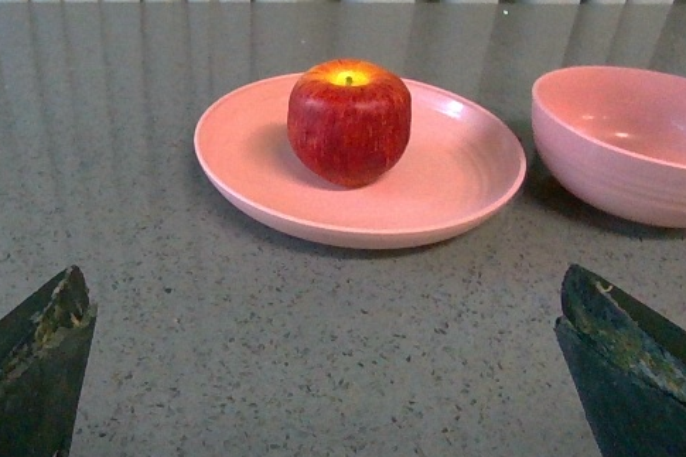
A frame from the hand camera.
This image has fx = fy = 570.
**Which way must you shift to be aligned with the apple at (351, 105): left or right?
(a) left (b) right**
b

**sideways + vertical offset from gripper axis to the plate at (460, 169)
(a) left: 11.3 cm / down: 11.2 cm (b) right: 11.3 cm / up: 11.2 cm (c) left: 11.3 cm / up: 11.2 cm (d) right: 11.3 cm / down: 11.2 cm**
d

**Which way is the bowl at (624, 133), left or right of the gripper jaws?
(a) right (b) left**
a

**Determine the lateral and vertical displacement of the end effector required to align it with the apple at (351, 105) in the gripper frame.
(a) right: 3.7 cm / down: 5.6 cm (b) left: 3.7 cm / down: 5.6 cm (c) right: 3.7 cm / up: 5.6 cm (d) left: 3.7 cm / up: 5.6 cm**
a

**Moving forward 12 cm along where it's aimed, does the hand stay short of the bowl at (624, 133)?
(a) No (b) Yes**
b

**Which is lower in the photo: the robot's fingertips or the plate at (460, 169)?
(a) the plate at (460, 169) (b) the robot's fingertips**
b

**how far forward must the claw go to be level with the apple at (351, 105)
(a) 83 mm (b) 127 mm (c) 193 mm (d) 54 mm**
c

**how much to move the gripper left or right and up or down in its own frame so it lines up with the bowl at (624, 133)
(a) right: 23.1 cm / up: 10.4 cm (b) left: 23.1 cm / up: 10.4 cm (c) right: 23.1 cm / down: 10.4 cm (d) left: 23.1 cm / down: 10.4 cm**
c

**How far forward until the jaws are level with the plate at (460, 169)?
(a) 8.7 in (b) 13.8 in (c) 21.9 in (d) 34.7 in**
a

